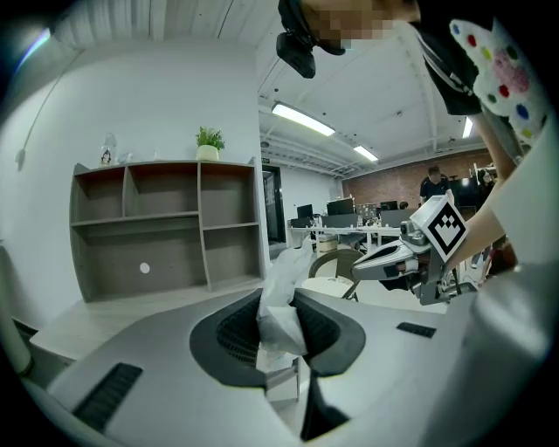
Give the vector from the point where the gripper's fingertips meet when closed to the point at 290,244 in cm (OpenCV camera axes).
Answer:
(35.2, 63.6, 392.3)

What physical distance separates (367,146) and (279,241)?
4.024m

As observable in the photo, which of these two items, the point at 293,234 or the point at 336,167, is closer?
the point at 293,234

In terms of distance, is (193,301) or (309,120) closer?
(193,301)

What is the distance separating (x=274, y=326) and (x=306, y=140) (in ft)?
11.821

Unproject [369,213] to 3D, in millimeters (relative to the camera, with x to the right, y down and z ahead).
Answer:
(1670, -172, 2129)

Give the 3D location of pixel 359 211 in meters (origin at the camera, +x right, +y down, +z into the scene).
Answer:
(1.487, -0.205, 2.201)

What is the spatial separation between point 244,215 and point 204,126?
0.550 meters

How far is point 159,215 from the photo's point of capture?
1.255 ft

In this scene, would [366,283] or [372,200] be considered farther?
[372,200]

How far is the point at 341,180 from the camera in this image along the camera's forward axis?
5336 millimetres

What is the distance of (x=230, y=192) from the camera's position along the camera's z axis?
2.119ft

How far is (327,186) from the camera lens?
4979mm

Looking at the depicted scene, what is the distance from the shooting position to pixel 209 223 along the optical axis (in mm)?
588

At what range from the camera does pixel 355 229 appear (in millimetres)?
2107

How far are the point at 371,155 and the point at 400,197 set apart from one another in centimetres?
204.1

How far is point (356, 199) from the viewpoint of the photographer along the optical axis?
16.357 feet

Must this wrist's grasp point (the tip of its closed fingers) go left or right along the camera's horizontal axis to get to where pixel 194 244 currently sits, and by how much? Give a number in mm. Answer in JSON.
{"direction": "left", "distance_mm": 403}

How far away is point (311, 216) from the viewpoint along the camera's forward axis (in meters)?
3.302

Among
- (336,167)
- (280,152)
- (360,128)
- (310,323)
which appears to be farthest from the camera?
(336,167)

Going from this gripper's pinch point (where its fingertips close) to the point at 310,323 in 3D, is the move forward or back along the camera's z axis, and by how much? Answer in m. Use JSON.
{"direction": "back", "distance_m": 0.035}

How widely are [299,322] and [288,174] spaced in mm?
4422

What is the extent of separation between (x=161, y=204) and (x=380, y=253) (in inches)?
30.56

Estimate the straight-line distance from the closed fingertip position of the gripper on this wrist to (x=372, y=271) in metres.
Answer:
0.151

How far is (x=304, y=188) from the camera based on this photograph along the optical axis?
14.570 ft

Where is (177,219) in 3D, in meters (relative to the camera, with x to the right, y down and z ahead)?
(-0.453, -0.014, 0.505)

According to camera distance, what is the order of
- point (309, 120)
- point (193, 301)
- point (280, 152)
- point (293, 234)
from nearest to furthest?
1. point (193, 301)
2. point (309, 120)
3. point (280, 152)
4. point (293, 234)
